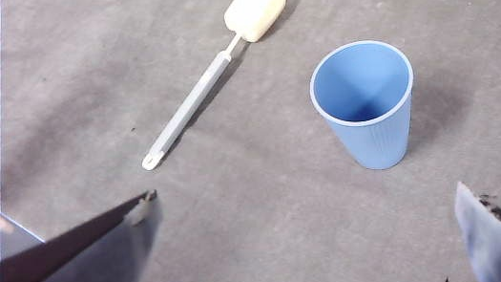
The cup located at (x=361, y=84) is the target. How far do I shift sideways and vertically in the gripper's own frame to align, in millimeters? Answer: right: 46 mm / down: 43 mm
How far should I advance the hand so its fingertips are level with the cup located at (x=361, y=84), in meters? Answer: approximately 0.271 m
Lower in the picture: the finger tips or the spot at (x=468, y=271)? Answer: the spot at (x=468, y=271)
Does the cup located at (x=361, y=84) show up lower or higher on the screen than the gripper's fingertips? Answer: higher
